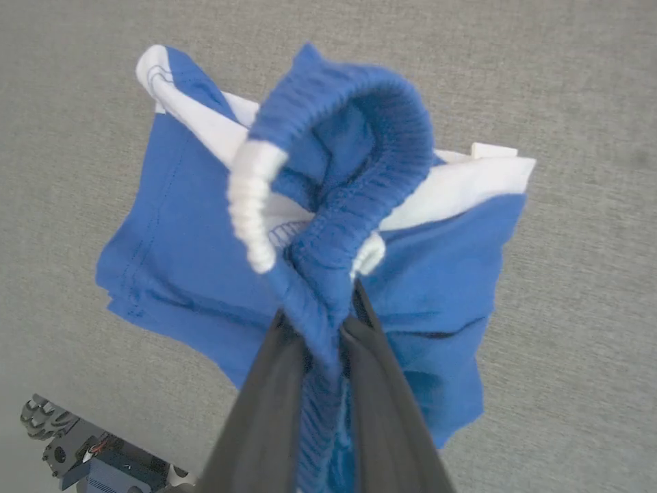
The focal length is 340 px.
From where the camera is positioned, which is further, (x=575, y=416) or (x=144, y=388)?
(x=144, y=388)

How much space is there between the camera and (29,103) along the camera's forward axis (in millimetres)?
224

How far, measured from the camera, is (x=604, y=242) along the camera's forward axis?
152 mm

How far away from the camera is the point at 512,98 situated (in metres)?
0.161

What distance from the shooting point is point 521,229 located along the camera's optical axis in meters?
0.159

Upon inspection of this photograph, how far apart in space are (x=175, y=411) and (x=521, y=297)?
207 mm

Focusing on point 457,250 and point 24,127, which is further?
point 24,127

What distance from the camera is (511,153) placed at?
159mm

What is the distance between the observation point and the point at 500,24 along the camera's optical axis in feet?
0.538

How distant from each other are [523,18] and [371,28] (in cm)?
7.3

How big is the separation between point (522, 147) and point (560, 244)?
4.7 centimetres

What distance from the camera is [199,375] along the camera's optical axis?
0.648ft

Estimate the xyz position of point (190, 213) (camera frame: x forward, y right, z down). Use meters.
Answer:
(0.182, -0.075, -0.018)

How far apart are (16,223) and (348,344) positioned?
27.5 centimetres

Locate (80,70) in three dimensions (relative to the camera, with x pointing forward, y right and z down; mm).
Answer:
(214, -167, -118)

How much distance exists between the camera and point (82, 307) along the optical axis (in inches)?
8.50

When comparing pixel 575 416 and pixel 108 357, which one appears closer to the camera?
pixel 575 416

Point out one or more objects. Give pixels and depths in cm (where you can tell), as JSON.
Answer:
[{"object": "blue shorts", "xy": [176, 253], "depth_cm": 18.5}, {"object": "waistband", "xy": [384, 103]}]
